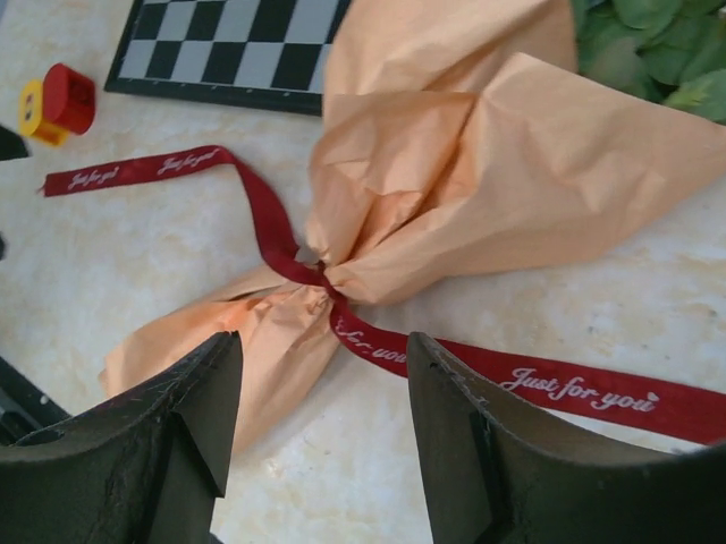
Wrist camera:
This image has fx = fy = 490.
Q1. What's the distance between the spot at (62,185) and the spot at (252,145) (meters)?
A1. About 0.238 meters

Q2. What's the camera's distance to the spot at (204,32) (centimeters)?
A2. About 39.3 centimeters

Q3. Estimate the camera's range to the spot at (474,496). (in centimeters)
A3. About 8.0 centimeters

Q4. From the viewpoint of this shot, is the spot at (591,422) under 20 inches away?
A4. Yes

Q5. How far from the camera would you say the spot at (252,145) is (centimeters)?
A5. About 37.9 centimeters

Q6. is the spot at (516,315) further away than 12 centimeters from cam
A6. Yes

